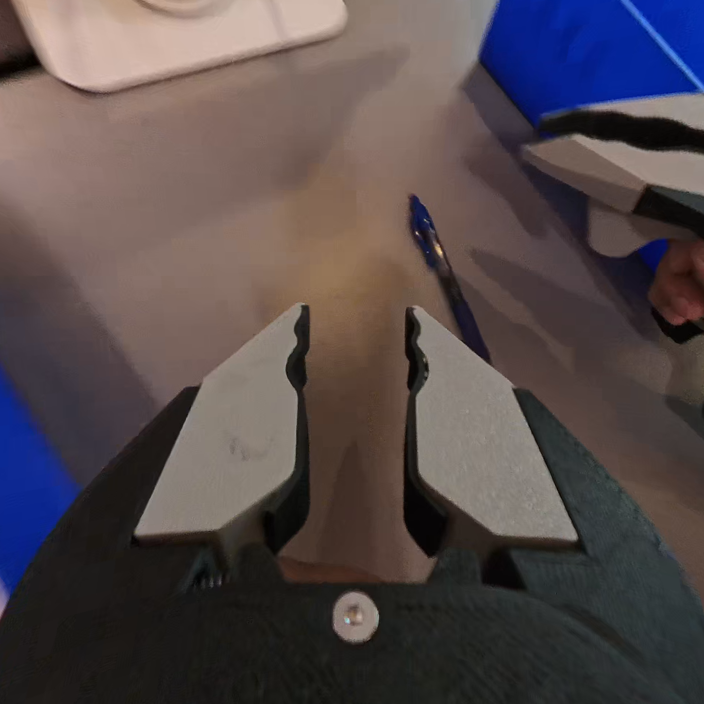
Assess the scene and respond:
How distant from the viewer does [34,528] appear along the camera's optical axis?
0.539 feet

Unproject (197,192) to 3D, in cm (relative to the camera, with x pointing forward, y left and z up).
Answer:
(26.6, 10.4, 10.8)

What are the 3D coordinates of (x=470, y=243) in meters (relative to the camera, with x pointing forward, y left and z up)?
(0.287, -0.089, 0.081)

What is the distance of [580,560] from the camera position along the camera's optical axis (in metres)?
0.060

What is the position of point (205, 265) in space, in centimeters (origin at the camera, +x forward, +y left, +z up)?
(25.5, 9.4, 5.6)

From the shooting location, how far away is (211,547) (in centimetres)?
6.3

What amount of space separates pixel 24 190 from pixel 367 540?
304 millimetres

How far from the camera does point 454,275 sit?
0.278 metres

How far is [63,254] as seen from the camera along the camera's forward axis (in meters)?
0.244

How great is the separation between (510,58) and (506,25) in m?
0.021

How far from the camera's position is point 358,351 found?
0.256 m

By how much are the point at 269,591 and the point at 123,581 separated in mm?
23

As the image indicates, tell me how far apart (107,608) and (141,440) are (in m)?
0.032

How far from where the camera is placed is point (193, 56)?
28.5 cm

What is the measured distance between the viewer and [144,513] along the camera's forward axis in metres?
0.067

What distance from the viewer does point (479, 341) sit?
0.266 metres

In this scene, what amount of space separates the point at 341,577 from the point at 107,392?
0.170 metres
